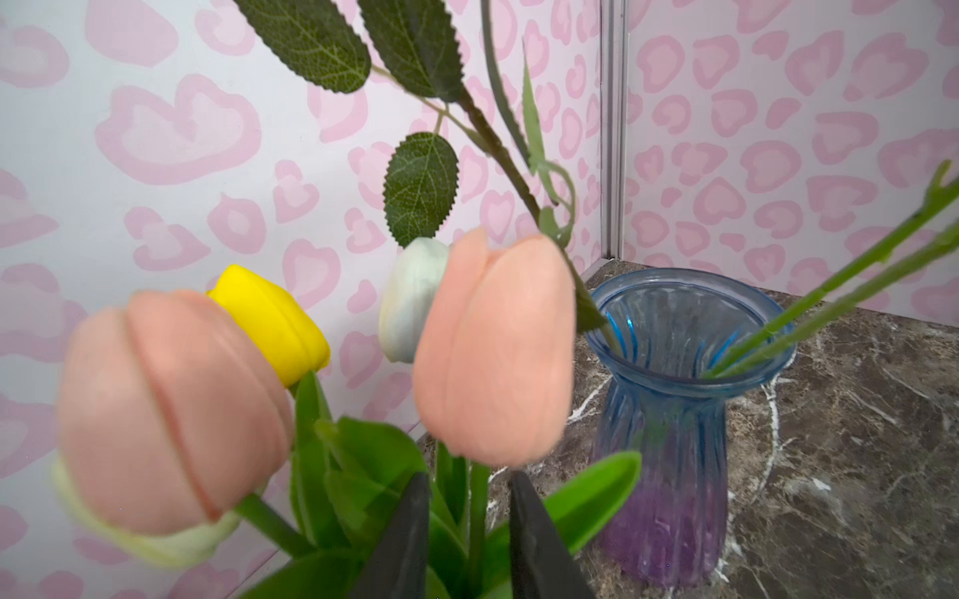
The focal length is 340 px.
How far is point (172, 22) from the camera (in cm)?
23.8
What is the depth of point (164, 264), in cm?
26.3
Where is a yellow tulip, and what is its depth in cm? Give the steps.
Location: (275, 320)
Endpoints: (226, 269), (314, 371)
Span in the image = sqrt((314 - 226)^2 + (371 - 269)^2) = 135 px
True span ≈ 4.2 cm
Distance from the camera = focal length * true span / span in the image = 340 * 4.2 / 135 = 10.6 cm
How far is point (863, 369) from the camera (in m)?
0.377
